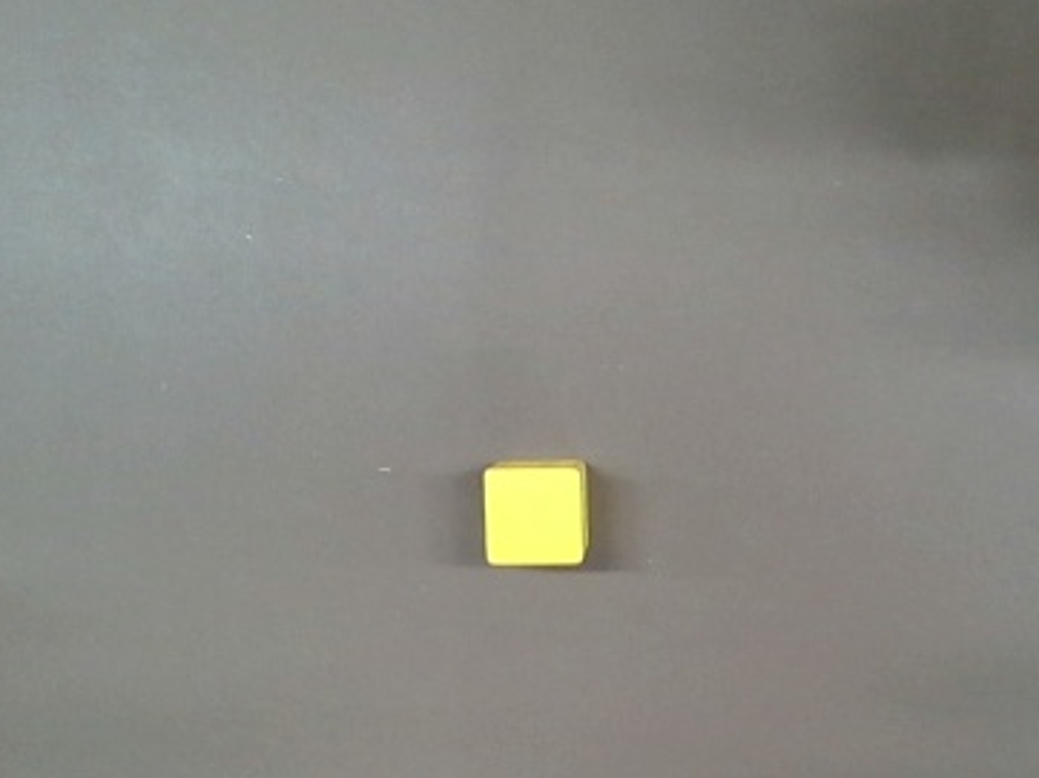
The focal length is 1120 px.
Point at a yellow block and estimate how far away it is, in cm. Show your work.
Position in the image: (532, 500)
Edge pixels: (536, 460), (536, 564)
Size in the image = 564 - 460 = 104 px
True size ≈ 5.3 cm
Distance from the camera = focal length × true size / size in the image = 1120 × 5.3 / 104 = 57.1 cm
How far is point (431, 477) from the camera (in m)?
0.61
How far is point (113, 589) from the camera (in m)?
0.63
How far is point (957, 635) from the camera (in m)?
0.61
